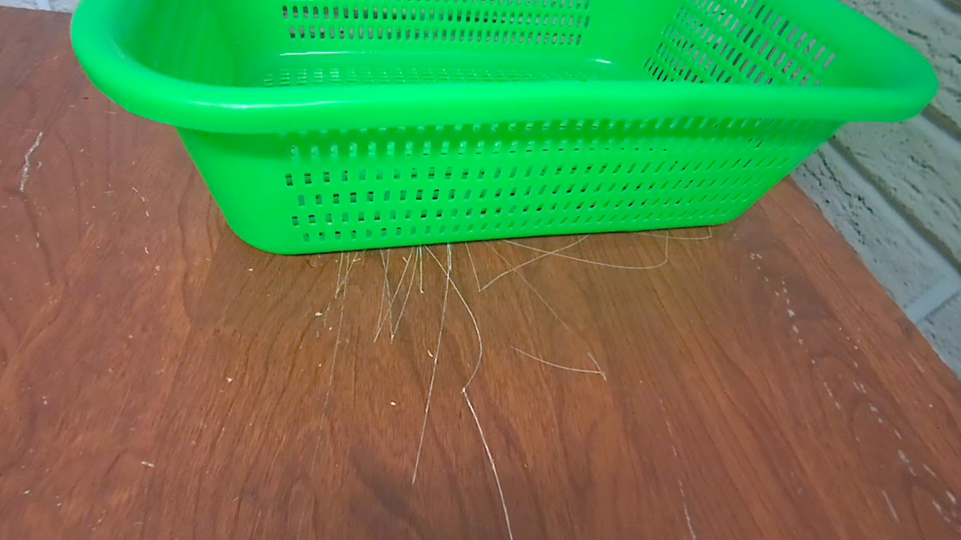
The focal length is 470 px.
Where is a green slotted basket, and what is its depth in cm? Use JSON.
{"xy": [434, 96], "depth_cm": 15.7}
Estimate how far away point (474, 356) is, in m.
0.21
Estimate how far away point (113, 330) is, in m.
0.20
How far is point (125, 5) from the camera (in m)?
0.18
